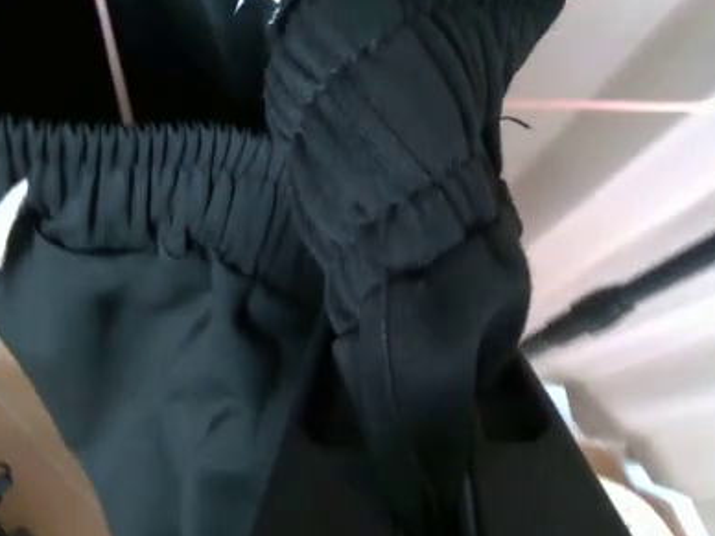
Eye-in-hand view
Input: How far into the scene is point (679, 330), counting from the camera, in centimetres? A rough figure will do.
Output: 97 centimetres.
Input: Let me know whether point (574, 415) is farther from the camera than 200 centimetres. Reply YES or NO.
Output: NO.
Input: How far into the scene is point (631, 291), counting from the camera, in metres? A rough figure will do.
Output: 0.43 metres.
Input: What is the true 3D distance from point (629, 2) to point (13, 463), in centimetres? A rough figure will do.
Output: 118 centimetres.
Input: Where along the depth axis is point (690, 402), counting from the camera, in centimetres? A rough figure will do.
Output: 104 centimetres.
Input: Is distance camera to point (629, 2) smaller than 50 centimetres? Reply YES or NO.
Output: NO.
